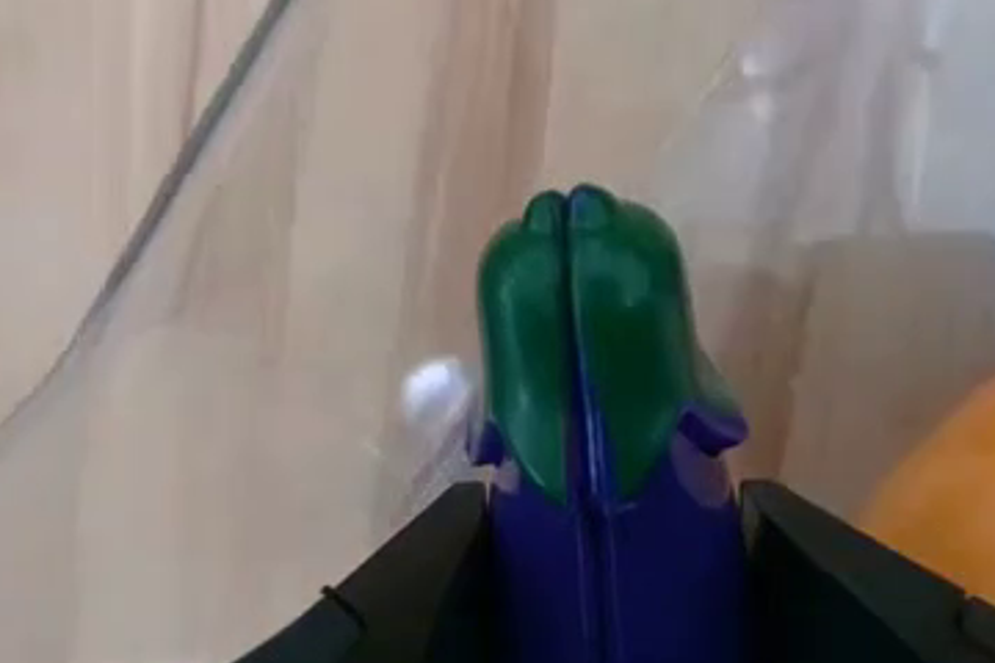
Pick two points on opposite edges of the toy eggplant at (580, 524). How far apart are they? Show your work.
True size ~ 2.3 cm
Endpoints: (493, 528), (739, 518)
Size in the image = sqrt((739 - 493)**2 + (528 - 518)**2) = 246 px
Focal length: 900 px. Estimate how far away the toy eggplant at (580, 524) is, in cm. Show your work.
Distance from the camera = focal length * true size / size in the image = 900 * 2.3 / 246 = 8.4 cm
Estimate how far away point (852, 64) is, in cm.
13.0
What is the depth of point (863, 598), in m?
0.073
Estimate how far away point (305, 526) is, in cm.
16.7
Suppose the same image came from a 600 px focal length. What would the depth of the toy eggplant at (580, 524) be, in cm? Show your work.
Distance from the camera = focal length * true size / size in the image = 600 * 2.3 / 246 = 5.6 cm
